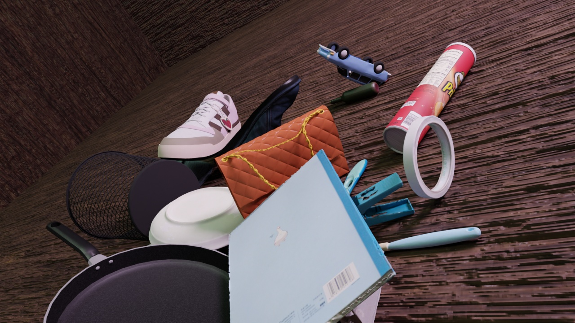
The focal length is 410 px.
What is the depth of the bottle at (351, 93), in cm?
80.9
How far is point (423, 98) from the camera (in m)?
0.589
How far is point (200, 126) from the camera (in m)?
0.847
